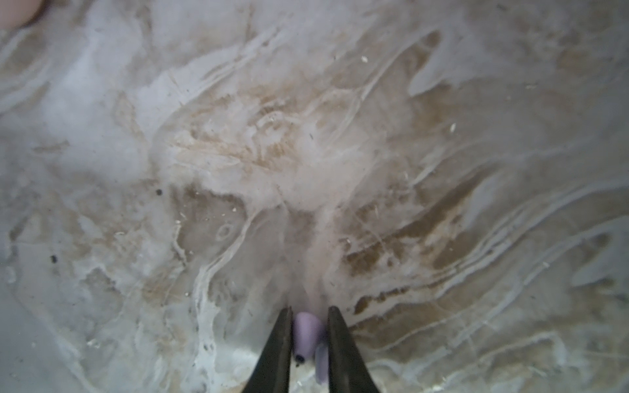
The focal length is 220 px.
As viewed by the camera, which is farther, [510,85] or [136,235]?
[136,235]

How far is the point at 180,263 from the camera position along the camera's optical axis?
0.10m

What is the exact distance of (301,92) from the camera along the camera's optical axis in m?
0.09

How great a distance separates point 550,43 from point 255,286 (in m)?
0.14

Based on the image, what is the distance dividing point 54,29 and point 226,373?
0.16 m

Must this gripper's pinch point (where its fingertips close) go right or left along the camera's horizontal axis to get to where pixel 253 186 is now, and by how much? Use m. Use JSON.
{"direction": "left", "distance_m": 0.022}

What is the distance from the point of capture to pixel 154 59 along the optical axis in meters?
0.09

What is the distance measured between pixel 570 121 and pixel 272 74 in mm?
108

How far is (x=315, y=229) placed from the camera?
9.2 centimetres

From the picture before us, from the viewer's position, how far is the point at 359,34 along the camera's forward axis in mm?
80

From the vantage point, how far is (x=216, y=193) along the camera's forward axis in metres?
0.09

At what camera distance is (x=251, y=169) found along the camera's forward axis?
0.09 meters

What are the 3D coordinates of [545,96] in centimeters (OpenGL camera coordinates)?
(8.3, 3.2, -7.7)

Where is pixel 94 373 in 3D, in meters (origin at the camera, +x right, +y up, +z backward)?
(-0.111, -0.087, -0.113)

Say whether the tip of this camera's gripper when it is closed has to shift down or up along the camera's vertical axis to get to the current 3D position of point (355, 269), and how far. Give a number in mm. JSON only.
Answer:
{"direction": "up", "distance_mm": 21}

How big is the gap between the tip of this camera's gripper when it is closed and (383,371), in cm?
4.2

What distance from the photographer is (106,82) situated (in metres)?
0.09

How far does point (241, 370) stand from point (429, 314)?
3.53 inches

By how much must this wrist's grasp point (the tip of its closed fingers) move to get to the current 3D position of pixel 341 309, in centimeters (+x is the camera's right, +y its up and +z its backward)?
(1.5, 0.3, -0.2)

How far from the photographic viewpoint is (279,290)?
0.10m

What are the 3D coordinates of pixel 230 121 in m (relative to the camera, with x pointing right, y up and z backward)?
(-0.032, 0.027, -0.089)

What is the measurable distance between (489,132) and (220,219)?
0.362ft
